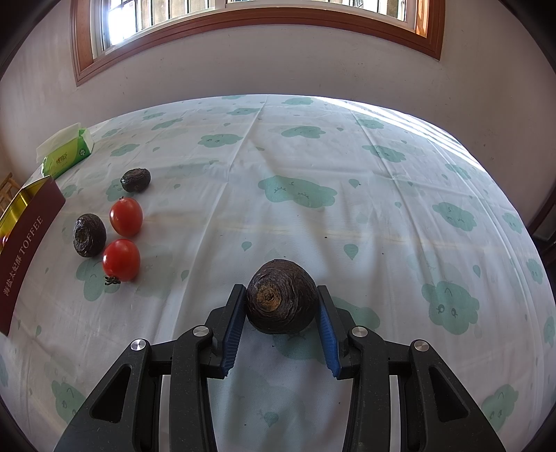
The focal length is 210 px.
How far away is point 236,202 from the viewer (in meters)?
0.183

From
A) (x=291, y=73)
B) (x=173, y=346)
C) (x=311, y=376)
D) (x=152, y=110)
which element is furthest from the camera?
(x=291, y=73)

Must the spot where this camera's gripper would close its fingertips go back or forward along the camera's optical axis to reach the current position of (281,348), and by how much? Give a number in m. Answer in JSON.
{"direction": "back", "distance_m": 0.022}

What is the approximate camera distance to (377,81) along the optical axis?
1.720ft

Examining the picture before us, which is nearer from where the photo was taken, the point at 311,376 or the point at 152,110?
the point at 311,376

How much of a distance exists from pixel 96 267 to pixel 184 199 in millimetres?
106

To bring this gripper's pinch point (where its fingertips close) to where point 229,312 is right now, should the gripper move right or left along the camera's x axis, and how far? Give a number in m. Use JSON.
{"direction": "left", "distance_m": 0.022}

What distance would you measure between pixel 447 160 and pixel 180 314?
0.430 metres

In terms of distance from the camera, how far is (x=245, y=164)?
0.221 meters

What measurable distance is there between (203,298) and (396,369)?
0.114 meters

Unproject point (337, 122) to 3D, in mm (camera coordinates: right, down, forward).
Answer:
(102, -194, 321)

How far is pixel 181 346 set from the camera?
0.210 feet

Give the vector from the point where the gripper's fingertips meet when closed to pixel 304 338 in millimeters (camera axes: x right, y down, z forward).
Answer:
(14, 22, -18)

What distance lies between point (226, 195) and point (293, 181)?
6.6cm

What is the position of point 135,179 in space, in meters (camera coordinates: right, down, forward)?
(-0.152, -0.059, 0.184)

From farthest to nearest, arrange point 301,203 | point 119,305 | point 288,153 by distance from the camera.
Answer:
1. point 288,153
2. point 301,203
3. point 119,305

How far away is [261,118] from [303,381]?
360 mm

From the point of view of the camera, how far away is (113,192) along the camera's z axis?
0.201 m

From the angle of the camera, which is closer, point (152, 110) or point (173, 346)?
point (173, 346)

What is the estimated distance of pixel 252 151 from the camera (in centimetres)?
24.3

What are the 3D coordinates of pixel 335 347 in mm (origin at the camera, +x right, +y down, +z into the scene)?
(21, 41, 69)

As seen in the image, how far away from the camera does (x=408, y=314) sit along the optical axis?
4.61 inches

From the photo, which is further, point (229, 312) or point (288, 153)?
point (288, 153)

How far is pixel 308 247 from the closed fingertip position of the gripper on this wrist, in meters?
0.042

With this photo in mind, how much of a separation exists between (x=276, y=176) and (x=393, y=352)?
0.183 metres

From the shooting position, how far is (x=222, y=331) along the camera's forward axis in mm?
75

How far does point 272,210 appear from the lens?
177 millimetres
